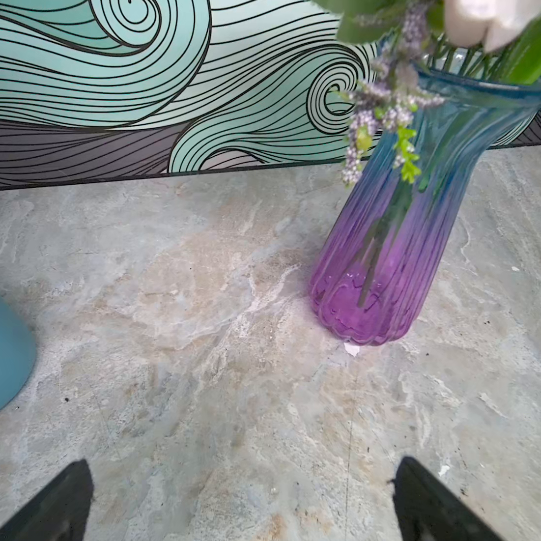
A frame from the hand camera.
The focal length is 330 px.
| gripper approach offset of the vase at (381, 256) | 17.0 cm. |
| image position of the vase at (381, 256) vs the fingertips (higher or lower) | Higher. |
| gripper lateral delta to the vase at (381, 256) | Right: 10.6 cm. |
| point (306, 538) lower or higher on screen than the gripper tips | Lower. |
